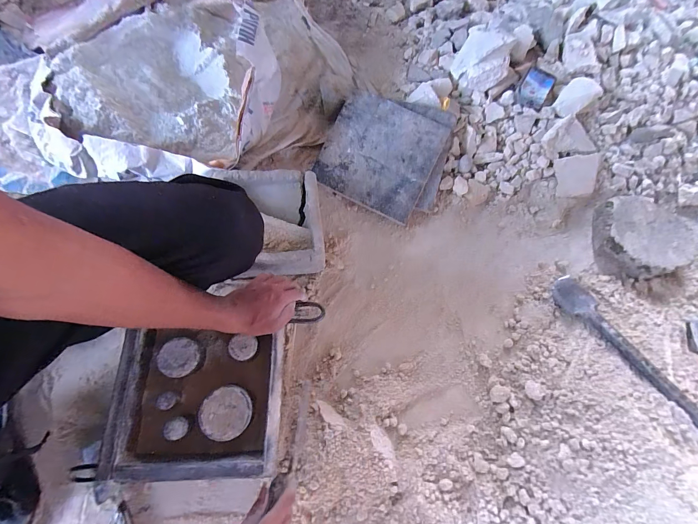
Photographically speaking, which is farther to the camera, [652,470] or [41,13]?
[41,13]

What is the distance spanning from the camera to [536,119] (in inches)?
29.62

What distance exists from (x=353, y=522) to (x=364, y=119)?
31.53 inches

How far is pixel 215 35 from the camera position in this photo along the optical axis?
0.803 meters

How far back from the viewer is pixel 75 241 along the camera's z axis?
241 millimetres

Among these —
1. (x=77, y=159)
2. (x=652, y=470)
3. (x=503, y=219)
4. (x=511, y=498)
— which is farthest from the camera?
(x=503, y=219)

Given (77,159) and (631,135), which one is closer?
(77,159)

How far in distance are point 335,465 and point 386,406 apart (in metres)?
0.129

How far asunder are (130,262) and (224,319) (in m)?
0.166

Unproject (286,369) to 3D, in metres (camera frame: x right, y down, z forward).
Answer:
(-0.115, 0.198, 0.581)

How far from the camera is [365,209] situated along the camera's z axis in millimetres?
723

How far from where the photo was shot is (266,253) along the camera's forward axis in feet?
1.877

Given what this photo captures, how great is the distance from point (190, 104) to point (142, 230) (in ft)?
1.615

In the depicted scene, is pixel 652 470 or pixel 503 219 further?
pixel 503 219

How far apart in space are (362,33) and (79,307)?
984mm

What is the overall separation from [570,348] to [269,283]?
60.0 cm

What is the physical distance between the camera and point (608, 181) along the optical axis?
0.767 meters

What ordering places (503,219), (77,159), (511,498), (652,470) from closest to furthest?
1. (652,470)
2. (511,498)
3. (77,159)
4. (503,219)

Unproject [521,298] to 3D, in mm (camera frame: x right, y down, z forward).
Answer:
(375, 80, 683)

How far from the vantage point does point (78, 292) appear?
9.97 inches

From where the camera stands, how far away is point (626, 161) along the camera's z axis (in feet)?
2.542

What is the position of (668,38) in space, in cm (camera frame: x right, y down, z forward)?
(83.3, -58.4, 82.2)

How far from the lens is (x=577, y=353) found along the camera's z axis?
0.621 meters
